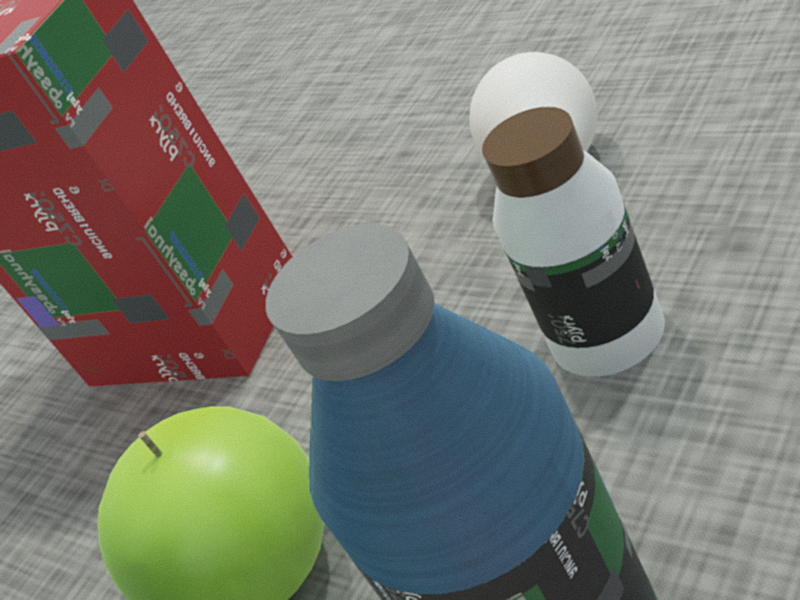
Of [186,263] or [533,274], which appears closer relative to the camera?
[533,274]

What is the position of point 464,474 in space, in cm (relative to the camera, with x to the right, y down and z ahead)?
(1.2, 3.4, 20.7)

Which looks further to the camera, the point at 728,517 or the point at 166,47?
the point at 166,47

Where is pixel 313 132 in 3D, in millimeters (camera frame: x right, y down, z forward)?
(-48, -94, 599)

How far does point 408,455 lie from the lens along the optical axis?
0.677 ft

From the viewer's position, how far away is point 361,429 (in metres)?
0.207

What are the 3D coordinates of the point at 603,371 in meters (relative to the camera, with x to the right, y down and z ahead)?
(0.072, 0.025, 0.376)

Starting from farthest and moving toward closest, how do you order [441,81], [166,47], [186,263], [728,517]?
1. [166,47]
2. [441,81]
3. [186,263]
4. [728,517]

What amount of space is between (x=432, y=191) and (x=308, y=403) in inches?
5.14

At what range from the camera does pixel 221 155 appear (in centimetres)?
45.5

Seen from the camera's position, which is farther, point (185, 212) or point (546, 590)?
point (185, 212)

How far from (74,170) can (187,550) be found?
155 millimetres

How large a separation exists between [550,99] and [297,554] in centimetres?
21.3

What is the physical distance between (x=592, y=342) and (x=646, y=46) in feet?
0.708

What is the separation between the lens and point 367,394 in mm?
205

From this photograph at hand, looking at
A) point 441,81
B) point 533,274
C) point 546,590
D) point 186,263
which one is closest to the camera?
point 546,590

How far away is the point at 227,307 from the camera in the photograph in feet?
1.476

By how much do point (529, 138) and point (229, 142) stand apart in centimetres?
33.1

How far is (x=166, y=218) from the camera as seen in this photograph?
0.421 metres

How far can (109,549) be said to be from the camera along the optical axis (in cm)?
33.2

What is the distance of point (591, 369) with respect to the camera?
37.7cm

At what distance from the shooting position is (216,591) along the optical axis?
32.2 centimetres

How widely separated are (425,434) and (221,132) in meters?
0.473
